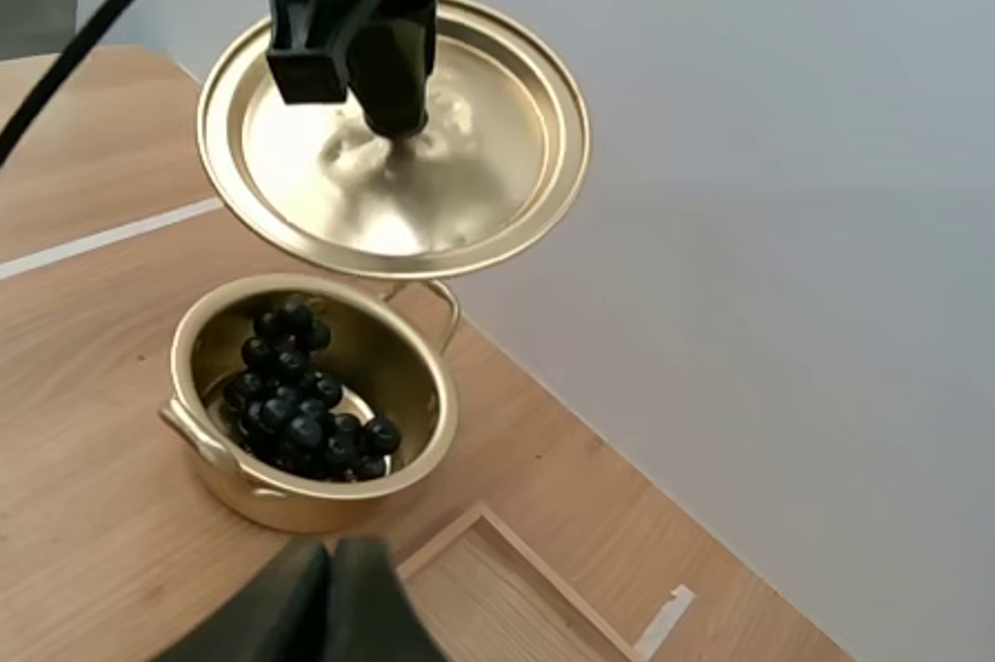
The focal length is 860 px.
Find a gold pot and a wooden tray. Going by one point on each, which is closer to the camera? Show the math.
Gold pot: pixel (392, 374), depth ≈ 55.2 cm
Wooden tray: pixel (520, 634), depth ≈ 48.8 cm
Compare the depths: 48.8 < 55.2
Closer to the camera: wooden tray
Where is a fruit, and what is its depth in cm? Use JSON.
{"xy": [380, 438], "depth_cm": 49.0}
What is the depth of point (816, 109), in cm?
46.6
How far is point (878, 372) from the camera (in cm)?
49.4
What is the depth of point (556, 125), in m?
0.393
